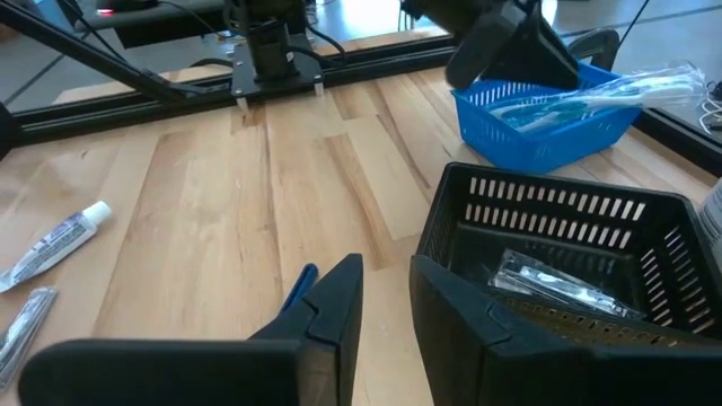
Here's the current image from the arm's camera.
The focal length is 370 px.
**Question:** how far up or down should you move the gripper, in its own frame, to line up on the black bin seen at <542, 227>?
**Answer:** The TCP, moving up or down in the gripper's own frame to center on the black bin seen at <542, 227>, needs to go 5.8 cm down.

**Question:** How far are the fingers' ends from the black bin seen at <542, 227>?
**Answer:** The fingertips are 21.5 cm from the black bin seen at <542, 227>.

